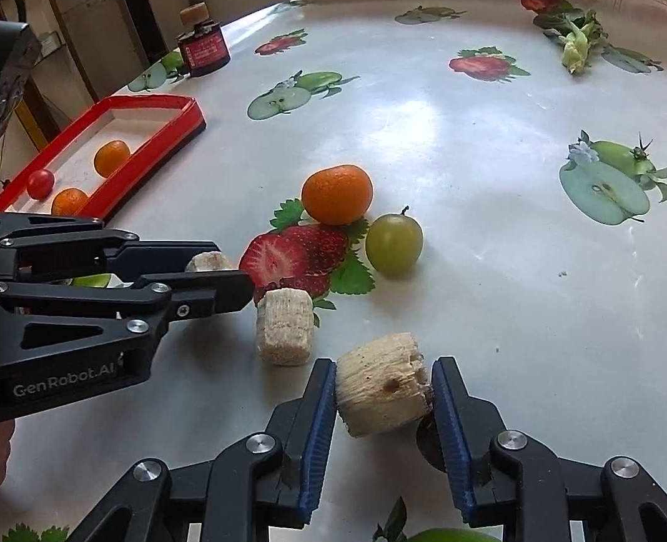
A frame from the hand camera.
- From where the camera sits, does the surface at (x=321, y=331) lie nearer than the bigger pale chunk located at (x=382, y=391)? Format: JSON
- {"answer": false}
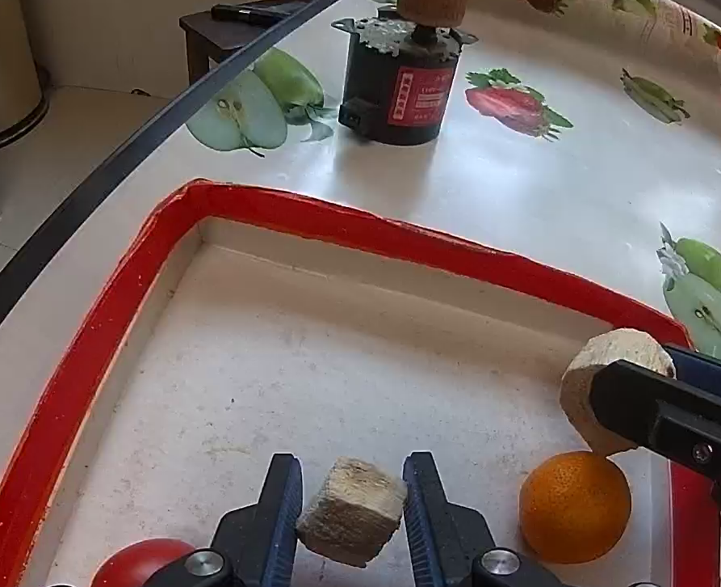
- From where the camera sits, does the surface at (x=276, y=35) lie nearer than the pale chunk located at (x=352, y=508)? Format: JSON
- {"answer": false}
